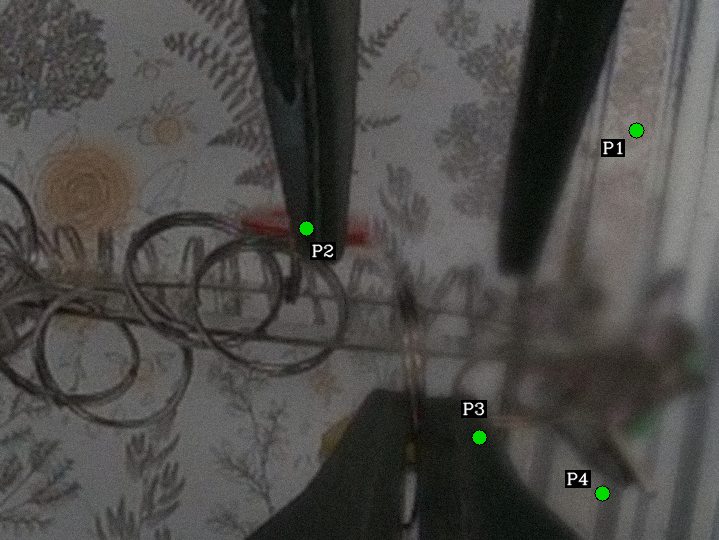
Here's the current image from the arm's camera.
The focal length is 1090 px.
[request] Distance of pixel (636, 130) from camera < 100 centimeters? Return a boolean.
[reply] true
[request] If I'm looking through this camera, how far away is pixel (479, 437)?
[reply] 11.9 centimeters
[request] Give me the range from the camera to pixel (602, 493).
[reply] 44.2 centimeters
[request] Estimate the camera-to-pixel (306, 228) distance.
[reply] 13.3 centimeters
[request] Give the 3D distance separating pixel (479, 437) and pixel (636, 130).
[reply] 34.1 centimeters
